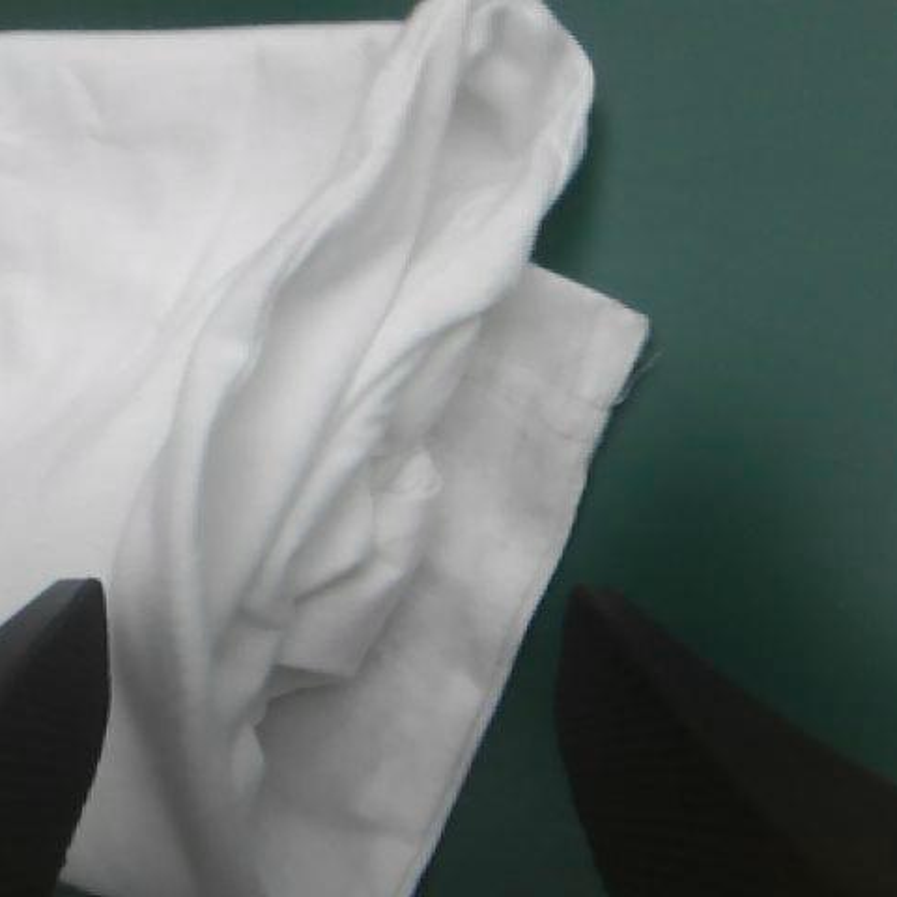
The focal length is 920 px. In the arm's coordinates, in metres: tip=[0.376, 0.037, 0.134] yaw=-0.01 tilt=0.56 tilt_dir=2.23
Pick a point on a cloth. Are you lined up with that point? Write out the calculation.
Cloth: at (344, 369)
Spot straight below the gripper: (432, 597)
Gap right in the image: about -0.008 m
Gap up in the image: about 0.040 m
Image right, in the arm's axes = (cos(yaw), sin(yaw)) = (cos(-0.01), sin(-0.01)) = (1.000, -0.010)
Image up, in the arm's axes = (-sin(yaw), cos(yaw)) = (0.010, 1.000)
Move = gap right * image right + gap up * image up = -0.008 * (1.000, -0.010) + 0.040 * (0.010, 1.000) = (-0.008, 0.040) m
Target = tip + move = (0.376, 0.037) + (-0.008, 0.040) = (0.368, 0.077) m
Length of the move = sqrt((-0.008)^2 + 0.040^2) = 0.041 m
Lined up (within 0.02 m)? 0.041 >= 0.02, so no
